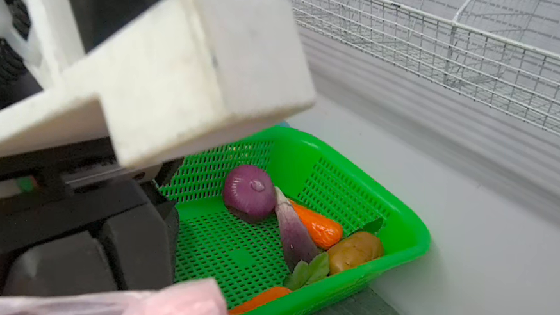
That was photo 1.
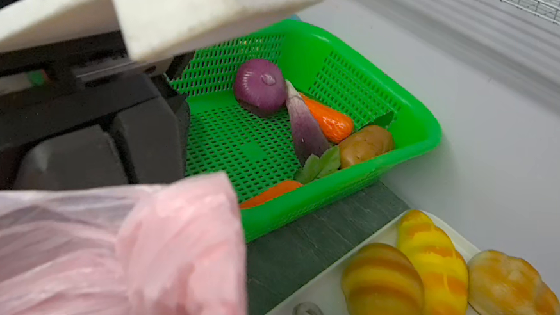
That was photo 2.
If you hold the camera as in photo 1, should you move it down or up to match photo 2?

Down.

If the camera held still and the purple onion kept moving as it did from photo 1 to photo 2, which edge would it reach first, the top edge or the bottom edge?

The top edge.

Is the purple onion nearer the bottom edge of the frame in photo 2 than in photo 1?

No.

